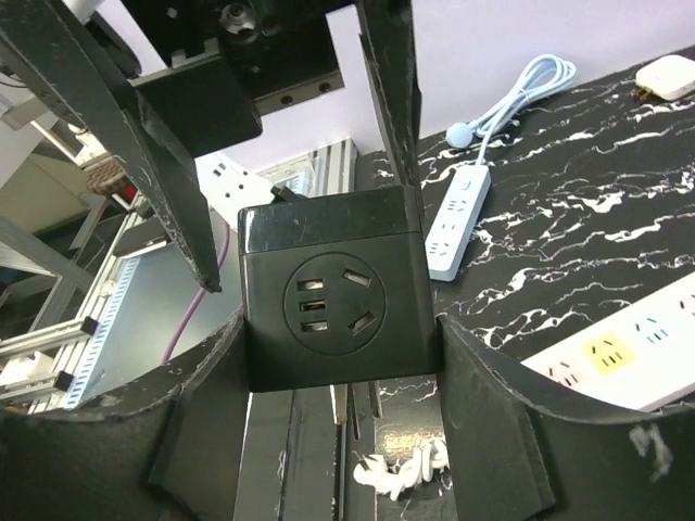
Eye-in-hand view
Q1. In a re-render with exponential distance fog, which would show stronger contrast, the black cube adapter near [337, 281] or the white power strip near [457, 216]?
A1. The black cube adapter

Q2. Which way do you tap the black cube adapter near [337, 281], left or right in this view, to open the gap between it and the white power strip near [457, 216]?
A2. Left

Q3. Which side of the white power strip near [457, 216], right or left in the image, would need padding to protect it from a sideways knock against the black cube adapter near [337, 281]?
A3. Left

